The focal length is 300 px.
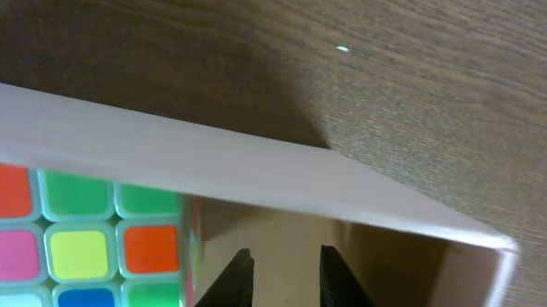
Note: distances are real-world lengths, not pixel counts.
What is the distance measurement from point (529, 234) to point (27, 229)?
0.808 feet

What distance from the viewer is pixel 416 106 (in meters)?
0.15

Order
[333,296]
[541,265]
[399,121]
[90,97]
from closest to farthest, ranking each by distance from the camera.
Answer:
[333,296] → [90,97] → [399,121] → [541,265]

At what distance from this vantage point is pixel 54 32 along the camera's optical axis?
12.7cm

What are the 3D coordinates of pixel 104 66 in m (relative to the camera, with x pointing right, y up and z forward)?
(-0.074, 0.038, 0.131)

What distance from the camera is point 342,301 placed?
6.2cm

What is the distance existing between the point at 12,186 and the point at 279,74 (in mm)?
106

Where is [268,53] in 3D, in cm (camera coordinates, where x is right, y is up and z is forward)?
(-0.2, 4.7, 14.0)

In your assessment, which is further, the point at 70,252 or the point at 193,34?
the point at 193,34

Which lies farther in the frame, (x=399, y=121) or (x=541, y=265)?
(x=541, y=265)

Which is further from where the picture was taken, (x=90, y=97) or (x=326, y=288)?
(x=90, y=97)

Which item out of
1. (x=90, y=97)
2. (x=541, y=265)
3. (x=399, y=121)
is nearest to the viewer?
(x=90, y=97)

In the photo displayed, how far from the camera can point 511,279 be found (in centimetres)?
18.2

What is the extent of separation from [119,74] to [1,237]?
0.253ft

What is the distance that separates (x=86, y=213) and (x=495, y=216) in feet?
0.67

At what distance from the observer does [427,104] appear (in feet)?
0.51

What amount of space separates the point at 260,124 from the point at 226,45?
0.129ft

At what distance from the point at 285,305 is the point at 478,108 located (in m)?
0.15

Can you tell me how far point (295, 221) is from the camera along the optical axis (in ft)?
0.51

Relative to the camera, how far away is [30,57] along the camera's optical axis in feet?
0.42

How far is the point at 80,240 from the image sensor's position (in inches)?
3.39

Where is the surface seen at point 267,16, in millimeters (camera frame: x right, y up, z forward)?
(-3, 63, 137)

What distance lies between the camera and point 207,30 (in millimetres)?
135
